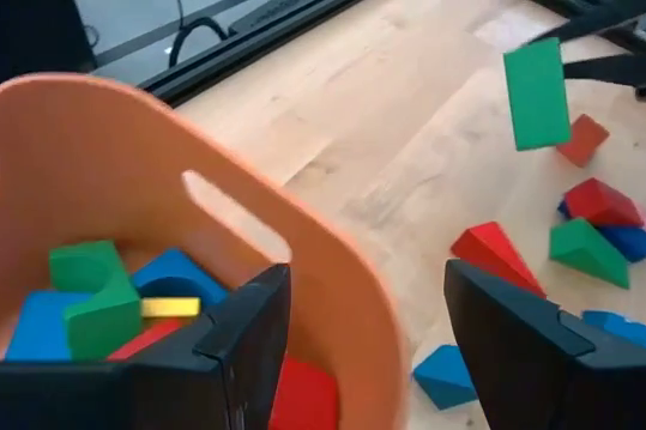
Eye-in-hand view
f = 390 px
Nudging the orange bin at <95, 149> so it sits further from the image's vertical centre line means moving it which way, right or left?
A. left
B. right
A
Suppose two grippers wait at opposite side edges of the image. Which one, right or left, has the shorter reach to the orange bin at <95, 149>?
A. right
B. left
B
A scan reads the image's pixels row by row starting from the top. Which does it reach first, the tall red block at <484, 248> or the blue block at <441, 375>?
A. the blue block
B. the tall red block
B
